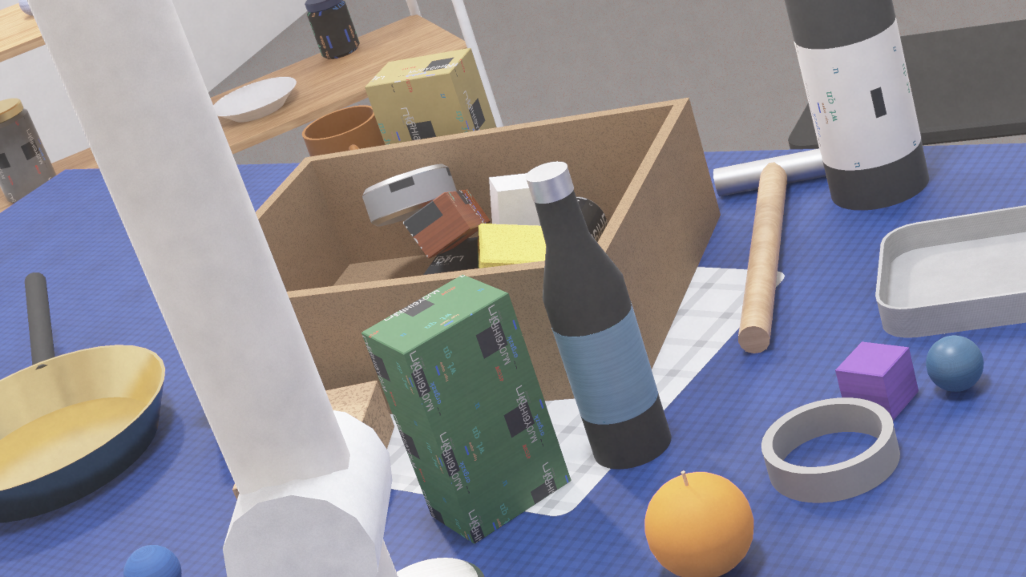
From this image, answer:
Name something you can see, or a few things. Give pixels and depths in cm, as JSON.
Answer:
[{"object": "box", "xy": [468, 406], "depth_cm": 121.0}, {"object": "hammer", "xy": [765, 232], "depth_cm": 148.5}]

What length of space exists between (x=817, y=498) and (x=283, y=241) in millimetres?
662

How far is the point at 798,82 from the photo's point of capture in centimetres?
430.7

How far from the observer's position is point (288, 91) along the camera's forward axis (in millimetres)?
2683

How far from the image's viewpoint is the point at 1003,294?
1279 mm

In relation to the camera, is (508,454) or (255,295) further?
(508,454)

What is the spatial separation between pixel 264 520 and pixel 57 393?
2.544ft

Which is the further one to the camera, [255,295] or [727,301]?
[727,301]

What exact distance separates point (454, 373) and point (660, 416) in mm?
169

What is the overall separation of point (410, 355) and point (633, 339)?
0.168 m

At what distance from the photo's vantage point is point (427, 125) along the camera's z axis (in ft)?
5.562

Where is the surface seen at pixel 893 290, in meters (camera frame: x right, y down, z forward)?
(0.303, 0.002, 1.378)

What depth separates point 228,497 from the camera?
4.616ft

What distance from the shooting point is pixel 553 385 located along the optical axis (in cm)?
138.2

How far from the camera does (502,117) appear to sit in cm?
471.1

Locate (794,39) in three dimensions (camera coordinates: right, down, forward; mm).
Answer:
(242, -214, 1489)

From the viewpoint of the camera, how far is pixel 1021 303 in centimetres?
127.8

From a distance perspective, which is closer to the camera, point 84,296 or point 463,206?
point 463,206
